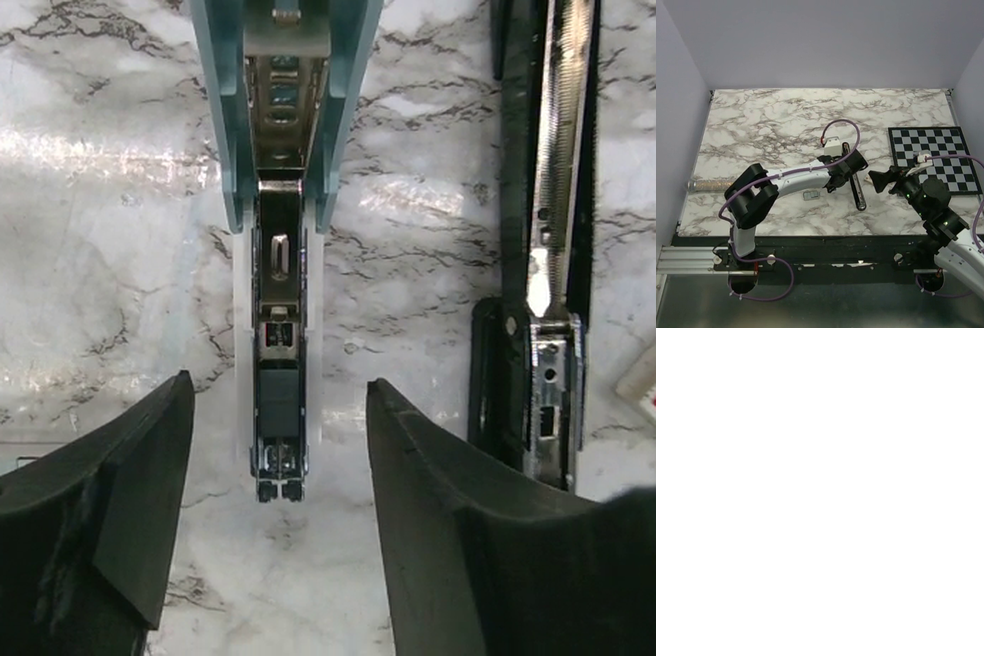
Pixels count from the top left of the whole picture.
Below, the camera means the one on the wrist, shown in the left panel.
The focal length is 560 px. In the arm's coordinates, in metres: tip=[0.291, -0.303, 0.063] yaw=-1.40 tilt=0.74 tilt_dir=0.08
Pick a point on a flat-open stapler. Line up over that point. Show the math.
Flat-open stapler: at (548, 258)
Spot straight below the gripper: (276, 373)
Offset right in the image ~ 0.085 m
Offset up in the image ~ 0.034 m
Image right, in the arm's axes = (cos(yaw), sin(yaw)) = (cos(-1.40), sin(-1.40)) = (0.170, -0.985)
Image up, in the arm's axes = (-sin(yaw), cos(yaw)) = (0.985, 0.170)
Move = offset right * image right + offset up * image up = 0.085 * (0.170, -0.985) + 0.034 * (0.985, 0.170) = (0.048, -0.078) m
New position = tip + move = (0.291, -0.303) + (0.048, -0.078) = (0.339, -0.381) m
Length of the move = sqrt(0.048**2 + (-0.078)**2) = 0.092 m
Lined up already (within 0.02 m)? 0.092 >= 0.02, so no
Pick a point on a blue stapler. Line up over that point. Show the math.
Blue stapler: at (287, 115)
Spot straight below the gripper: (276, 373)
Offset right in the image ~ 0.001 m
Offset up in the image ~ 0.064 m
Image right, in the arm's axes = (cos(yaw), sin(yaw)) = (cos(-1.40), sin(-1.40)) = (0.170, -0.985)
Image up, in the arm's axes = (-sin(yaw), cos(yaw)) = (0.985, 0.170)
Move = offset right * image right + offset up * image up = 0.001 * (0.170, -0.985) + 0.064 * (0.985, 0.170) = (0.063, 0.010) m
New position = tip + move = (0.291, -0.303) + (0.063, 0.010) = (0.354, -0.293) m
Length of the move = sqrt(0.063**2 + 0.010**2) = 0.064 m
Lined up already (within 0.02 m)? 0.064 >= 0.02, so no
